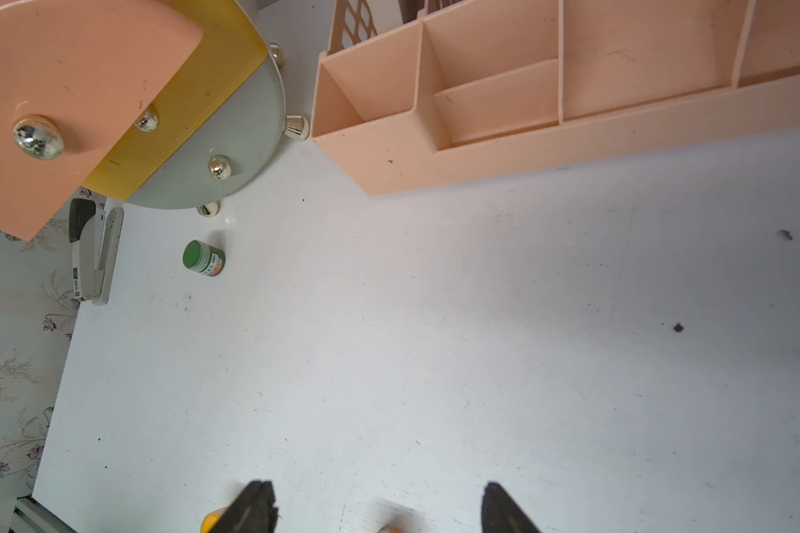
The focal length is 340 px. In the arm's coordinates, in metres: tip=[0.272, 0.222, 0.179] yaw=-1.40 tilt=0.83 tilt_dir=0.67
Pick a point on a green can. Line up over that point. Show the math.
Green can: pixel (205, 258)
Where the gripper would land: (484, 437)
Error right in the image ≈ -0.293 m
Error up in the image ≈ 0.168 m
Image right, in the arm's axes = (cos(yaw), sin(yaw)) = (cos(-1.40), sin(-1.40)) = (0.170, -0.985)
Image up, in the arm's axes = (-sin(yaw), cos(yaw)) = (0.985, 0.170)
Move = error right × image right + error up × image up = -0.293 × (0.170, -0.985) + 0.168 × (0.985, 0.170) = (0.116, 0.317) m
New position = tip + move = (0.272, 0.222) + (0.116, 0.317) = (0.388, 0.539) m
Length of the move = √(0.116² + 0.317²) = 0.338 m
Lined up to begin with (within 0.02 m)? 0.338 ≥ 0.02, so no
